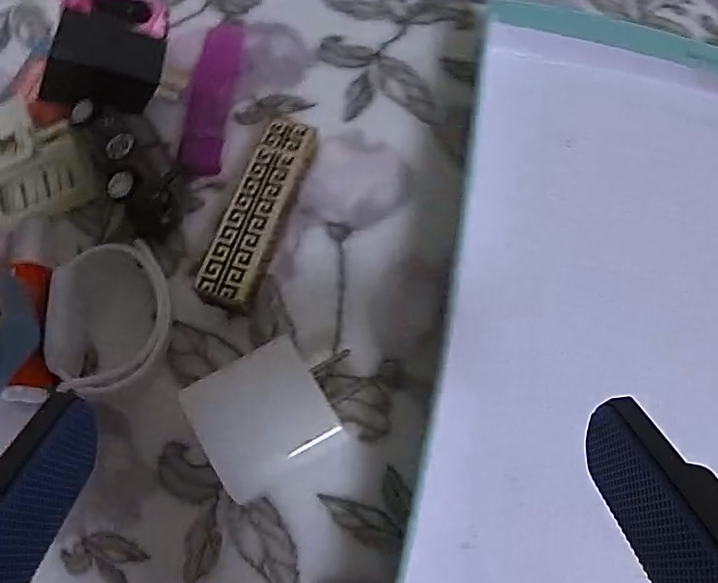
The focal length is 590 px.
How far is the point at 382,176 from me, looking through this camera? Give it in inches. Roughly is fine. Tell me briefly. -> The distance between the lens and the point at 382,176 is 9 inches.
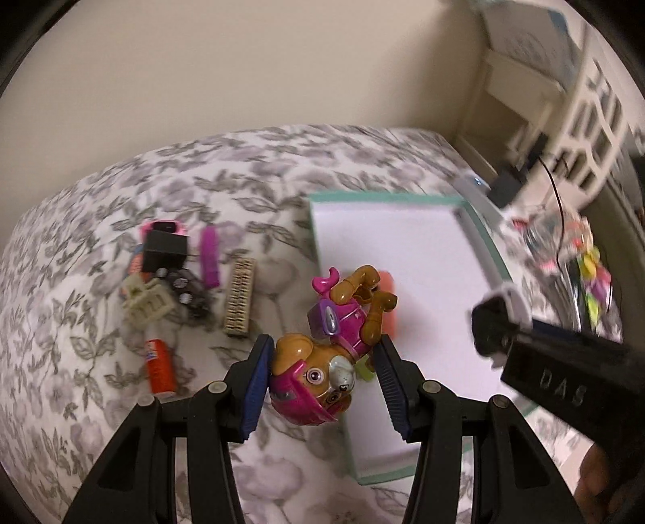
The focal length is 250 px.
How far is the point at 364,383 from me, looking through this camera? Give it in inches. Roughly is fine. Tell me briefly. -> The distance between the lens and the point at 364,383 is 8 inches.
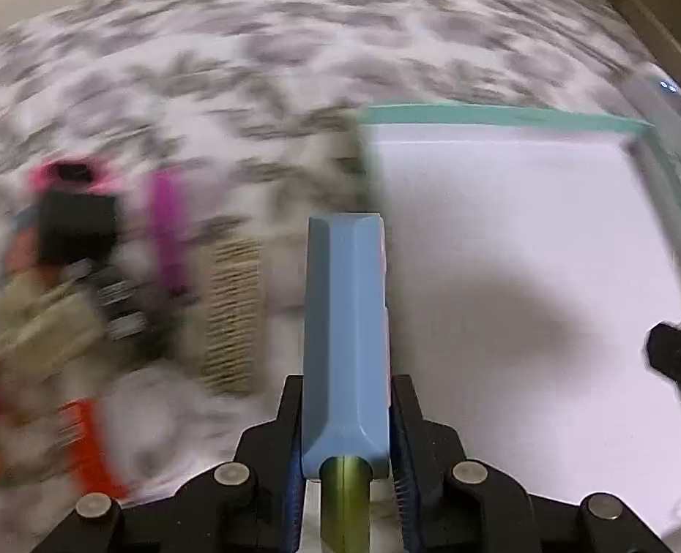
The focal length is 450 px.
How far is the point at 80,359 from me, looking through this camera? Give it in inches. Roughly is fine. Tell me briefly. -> The distance between the lens and the point at 80,359 is 8 inches.
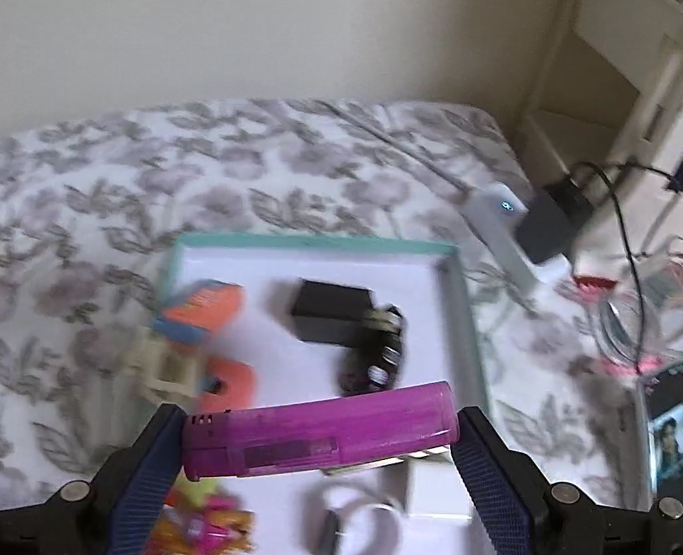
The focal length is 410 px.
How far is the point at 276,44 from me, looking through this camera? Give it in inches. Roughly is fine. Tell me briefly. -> The distance between the lens and the point at 276,44 is 18 inches.
